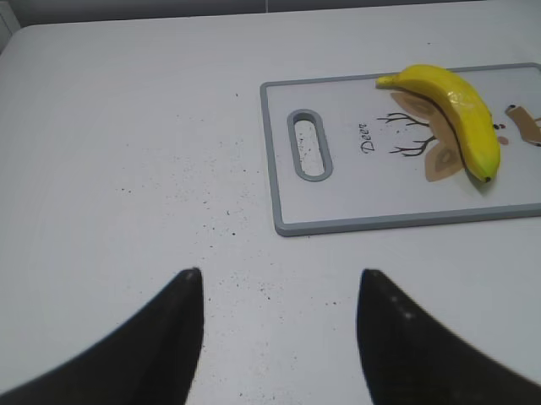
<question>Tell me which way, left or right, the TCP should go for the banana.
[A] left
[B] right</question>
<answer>B</answer>
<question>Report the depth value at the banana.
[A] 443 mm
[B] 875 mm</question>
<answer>A</answer>
